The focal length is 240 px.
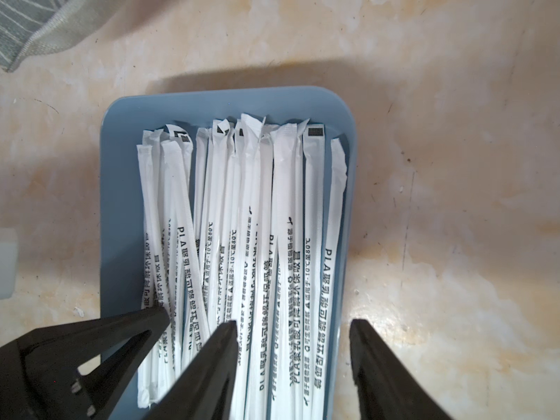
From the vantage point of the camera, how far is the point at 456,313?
13.8 centimetres

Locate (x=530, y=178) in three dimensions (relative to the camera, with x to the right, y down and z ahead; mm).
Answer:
(137, -16, 122)

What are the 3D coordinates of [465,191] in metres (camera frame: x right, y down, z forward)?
(0.109, -0.010, 0.133)

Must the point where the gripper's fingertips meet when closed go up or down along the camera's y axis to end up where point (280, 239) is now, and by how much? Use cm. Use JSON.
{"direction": "up", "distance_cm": 3.0}

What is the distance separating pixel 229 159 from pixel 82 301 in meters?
0.239

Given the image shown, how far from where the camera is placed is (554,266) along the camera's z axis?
12.0cm

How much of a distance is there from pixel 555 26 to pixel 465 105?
2.02 inches

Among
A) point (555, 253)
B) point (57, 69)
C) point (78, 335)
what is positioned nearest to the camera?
point (555, 253)

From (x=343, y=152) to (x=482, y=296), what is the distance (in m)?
0.115

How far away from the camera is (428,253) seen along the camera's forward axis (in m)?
0.142

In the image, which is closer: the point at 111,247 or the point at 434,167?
the point at 434,167

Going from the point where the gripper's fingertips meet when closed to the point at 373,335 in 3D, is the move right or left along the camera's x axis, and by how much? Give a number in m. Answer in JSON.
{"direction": "right", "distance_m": 0.030}

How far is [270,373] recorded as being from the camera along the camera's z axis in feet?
0.596

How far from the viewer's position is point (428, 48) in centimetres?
13.7

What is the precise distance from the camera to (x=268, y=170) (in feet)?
0.545

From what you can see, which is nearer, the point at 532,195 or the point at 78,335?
the point at 532,195

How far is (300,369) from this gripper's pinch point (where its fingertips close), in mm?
93

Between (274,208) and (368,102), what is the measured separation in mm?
91

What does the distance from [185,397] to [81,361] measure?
143 mm

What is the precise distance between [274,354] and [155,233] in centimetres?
13.7

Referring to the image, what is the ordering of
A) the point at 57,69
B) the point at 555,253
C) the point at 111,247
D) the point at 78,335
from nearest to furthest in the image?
the point at 555,253 → the point at 78,335 → the point at 111,247 → the point at 57,69

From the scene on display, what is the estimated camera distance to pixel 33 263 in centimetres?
30.0

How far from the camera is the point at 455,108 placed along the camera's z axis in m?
0.133

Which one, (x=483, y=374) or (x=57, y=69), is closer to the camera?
(x=483, y=374)

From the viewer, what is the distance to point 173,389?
6.6 centimetres

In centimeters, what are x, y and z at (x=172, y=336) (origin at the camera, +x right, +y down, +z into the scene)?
(-9.2, 10.1, 20.8)

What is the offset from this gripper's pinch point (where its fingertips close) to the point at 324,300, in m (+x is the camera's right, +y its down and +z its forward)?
(0.027, 0.008, 0.066)
